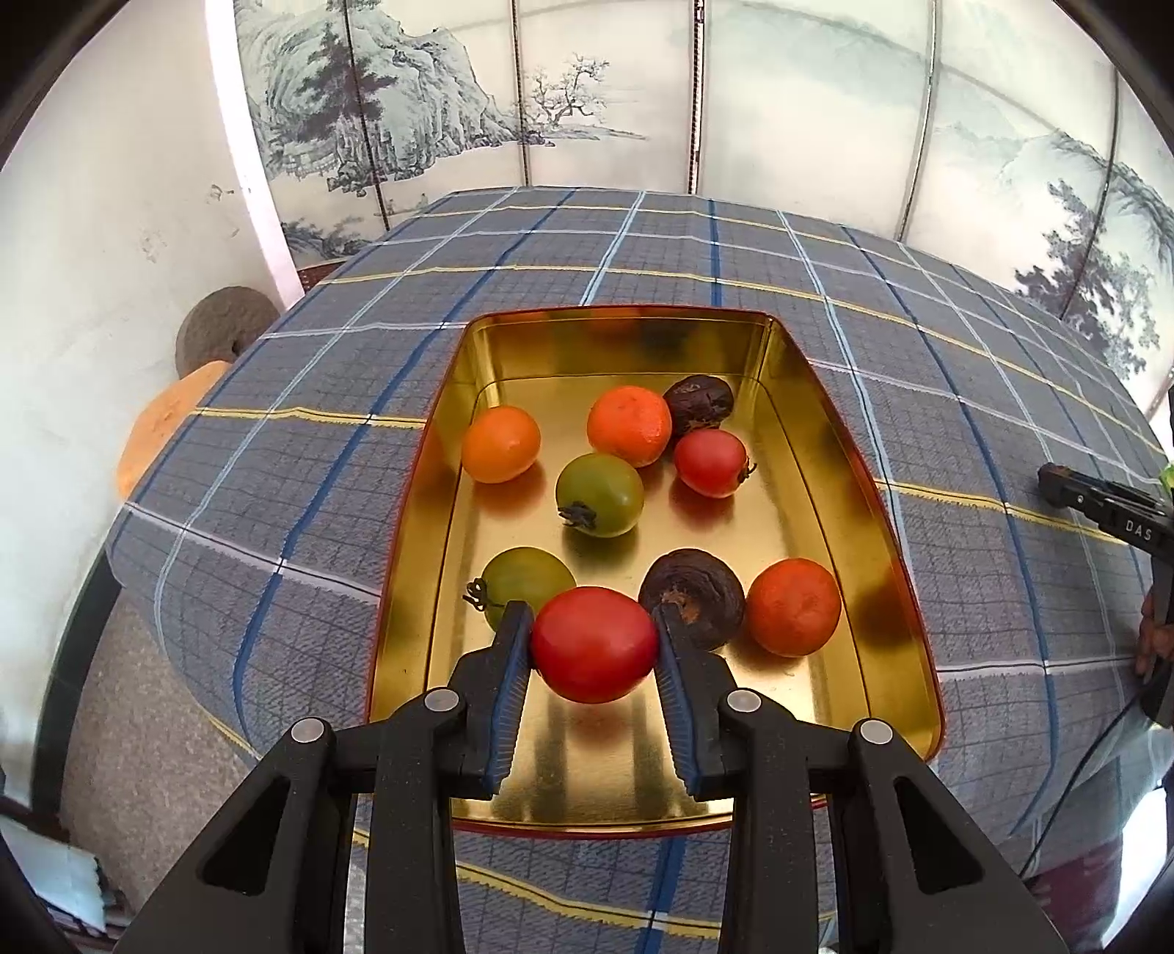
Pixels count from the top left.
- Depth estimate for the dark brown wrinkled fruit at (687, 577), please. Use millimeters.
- Close to 153 millimeters.
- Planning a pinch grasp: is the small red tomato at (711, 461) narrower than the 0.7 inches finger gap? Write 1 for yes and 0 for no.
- 0
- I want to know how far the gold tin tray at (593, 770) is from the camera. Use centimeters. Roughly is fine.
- Roughly 14 centimeters from the viewpoint.
